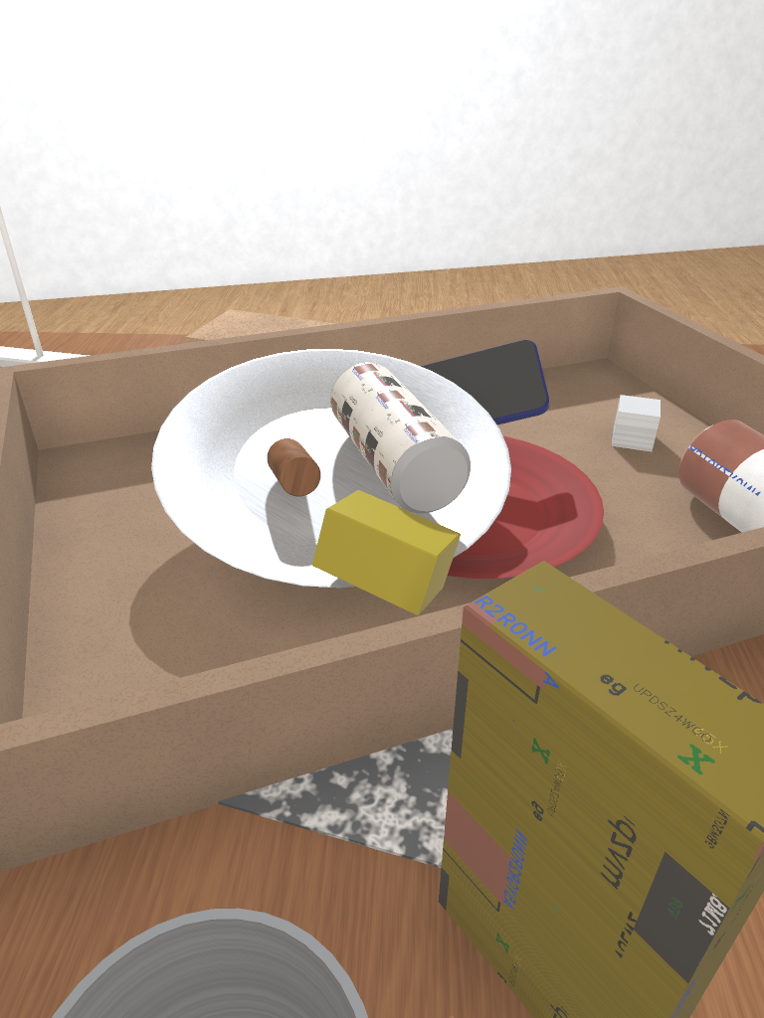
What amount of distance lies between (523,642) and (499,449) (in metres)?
0.333

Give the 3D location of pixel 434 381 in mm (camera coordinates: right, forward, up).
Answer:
(41, 568, 102)

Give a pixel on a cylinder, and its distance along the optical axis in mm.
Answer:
(293,467), 460 mm

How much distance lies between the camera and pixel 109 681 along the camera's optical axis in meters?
0.400

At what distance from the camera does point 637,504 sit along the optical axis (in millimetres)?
543

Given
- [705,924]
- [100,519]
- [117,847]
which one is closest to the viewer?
[705,924]

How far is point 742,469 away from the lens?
485mm

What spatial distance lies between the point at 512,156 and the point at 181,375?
354.0 centimetres

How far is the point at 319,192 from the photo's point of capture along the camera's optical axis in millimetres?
3500

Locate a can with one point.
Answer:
(400, 438)

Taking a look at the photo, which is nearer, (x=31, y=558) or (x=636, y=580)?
(x=636, y=580)

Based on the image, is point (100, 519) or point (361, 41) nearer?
point (100, 519)

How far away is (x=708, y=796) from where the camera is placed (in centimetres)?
15.5

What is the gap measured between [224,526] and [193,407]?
0.385 feet

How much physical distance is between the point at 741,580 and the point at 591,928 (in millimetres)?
242

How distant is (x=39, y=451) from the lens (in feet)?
2.002

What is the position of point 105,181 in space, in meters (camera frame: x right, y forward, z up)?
(-1.258, 3.256, 1.493)

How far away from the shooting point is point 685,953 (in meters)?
0.180

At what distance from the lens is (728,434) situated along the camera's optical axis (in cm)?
50.7
